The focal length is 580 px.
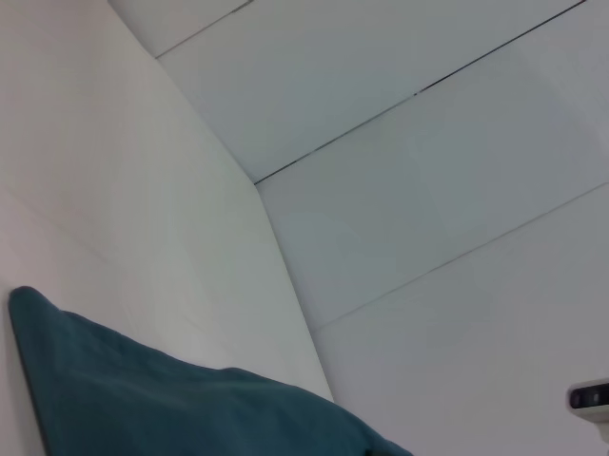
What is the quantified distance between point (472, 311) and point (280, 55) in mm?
551

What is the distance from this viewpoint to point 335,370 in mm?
1001

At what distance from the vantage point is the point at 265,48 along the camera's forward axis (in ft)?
3.32

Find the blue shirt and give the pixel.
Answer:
[180, 408]

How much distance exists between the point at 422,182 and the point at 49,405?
35.08 inches

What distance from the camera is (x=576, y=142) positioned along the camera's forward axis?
39.84 inches

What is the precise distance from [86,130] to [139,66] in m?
0.33

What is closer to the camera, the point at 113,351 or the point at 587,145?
the point at 113,351

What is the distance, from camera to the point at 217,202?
2.887 feet

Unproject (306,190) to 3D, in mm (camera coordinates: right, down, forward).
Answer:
(18, -87, 1205)

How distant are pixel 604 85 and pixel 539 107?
0.371 ft

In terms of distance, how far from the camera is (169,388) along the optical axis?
426mm

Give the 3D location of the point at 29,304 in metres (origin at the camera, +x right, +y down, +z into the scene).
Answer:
(-0.157, 0.042, 0.340)

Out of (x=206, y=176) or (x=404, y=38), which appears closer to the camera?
(x=206, y=176)

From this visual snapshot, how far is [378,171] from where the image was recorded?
115.5 centimetres

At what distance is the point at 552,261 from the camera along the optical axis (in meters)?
0.94

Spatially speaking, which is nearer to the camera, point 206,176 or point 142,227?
point 142,227

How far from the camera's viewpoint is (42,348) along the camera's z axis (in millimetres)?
331
